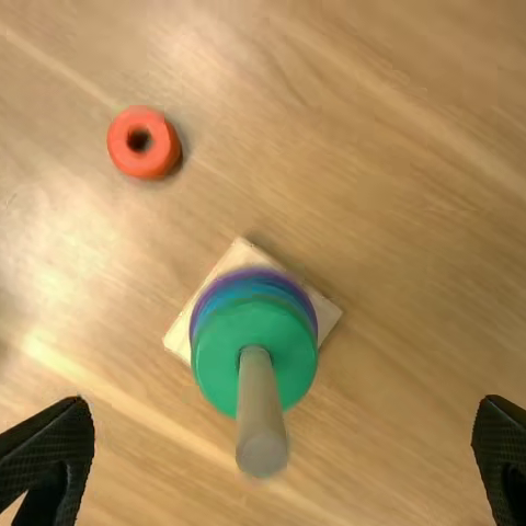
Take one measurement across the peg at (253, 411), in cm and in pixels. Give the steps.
Physical size ≈ 1.3 cm
Edge pixels: (237, 411), (282, 411)
Size in pixels = 282 - 237 = 45 px
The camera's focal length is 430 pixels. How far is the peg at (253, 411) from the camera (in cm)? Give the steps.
Distance from the camera = focal length × physical size / size in pixels = 430 × 1.3 / 45 = 12.4 cm
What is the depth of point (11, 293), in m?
0.275
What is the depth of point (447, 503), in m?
0.310
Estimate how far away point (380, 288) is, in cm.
29.8
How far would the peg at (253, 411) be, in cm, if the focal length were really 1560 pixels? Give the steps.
Distance from the camera = focal length × physical size / size in pixels = 1560 × 1.3 / 45 = 45.1 cm
